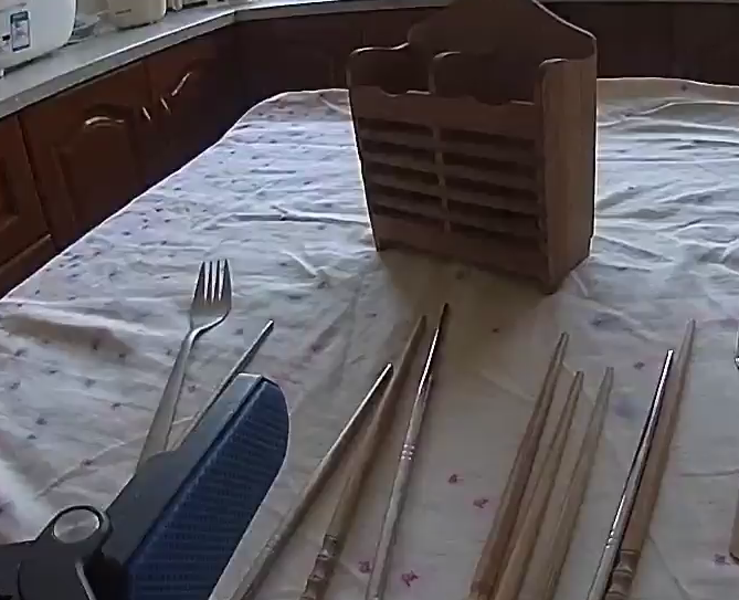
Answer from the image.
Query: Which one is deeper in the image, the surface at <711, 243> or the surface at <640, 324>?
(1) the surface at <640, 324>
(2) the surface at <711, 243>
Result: 2
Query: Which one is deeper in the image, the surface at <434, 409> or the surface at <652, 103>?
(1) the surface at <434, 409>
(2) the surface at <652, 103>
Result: 2
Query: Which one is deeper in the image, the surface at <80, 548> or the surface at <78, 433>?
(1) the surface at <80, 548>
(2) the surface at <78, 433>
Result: 2
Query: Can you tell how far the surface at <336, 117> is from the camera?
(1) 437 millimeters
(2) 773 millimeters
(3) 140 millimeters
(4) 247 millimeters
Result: 2
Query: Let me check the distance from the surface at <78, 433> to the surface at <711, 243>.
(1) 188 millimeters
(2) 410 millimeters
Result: 2
